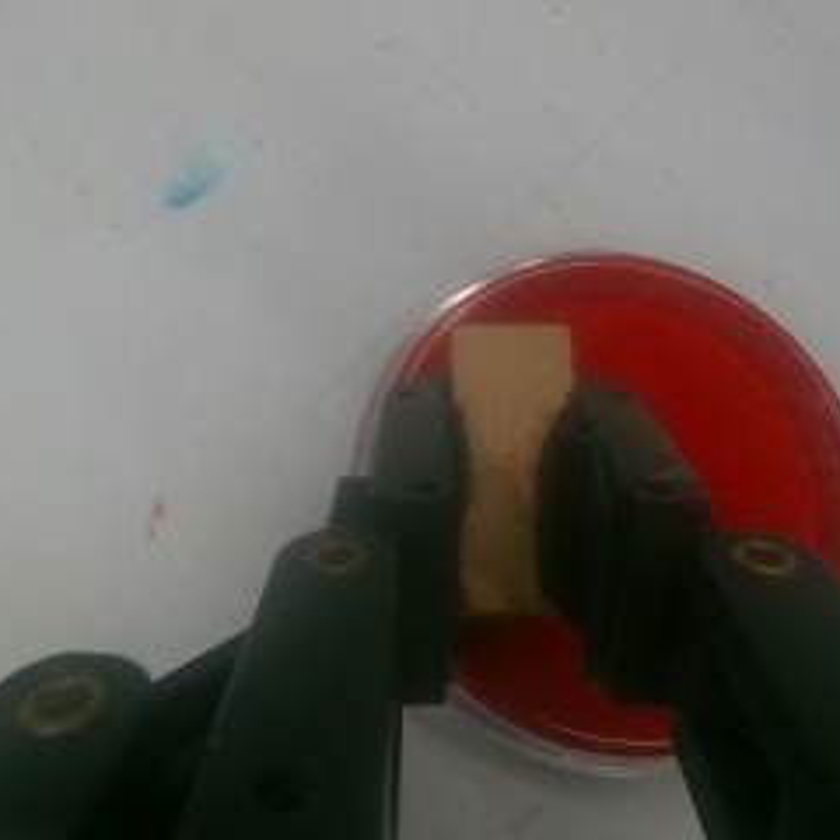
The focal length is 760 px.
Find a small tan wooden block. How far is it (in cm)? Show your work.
Location: (509, 358)
Endpoints: (512, 327), (512, 614)
Size in pixels = 614 - 327 = 287 px
True size ≈ 3.5 cm
Depth = focal length · true size / size in pixels = 760 · 3.5 / 287 = 9.3 cm
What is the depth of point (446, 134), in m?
0.148
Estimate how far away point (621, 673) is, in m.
0.078
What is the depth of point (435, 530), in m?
0.078
